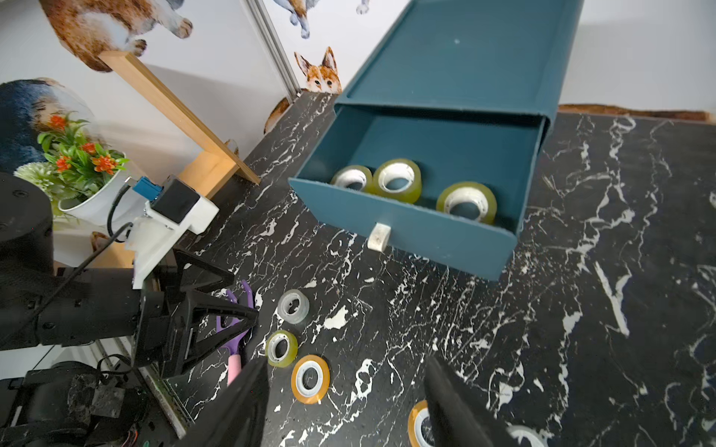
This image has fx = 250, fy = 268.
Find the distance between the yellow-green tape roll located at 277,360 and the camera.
The camera is 35.6 centimetres from the yellow-green tape roll located at 277,360.
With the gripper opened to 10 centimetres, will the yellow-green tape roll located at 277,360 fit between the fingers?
yes
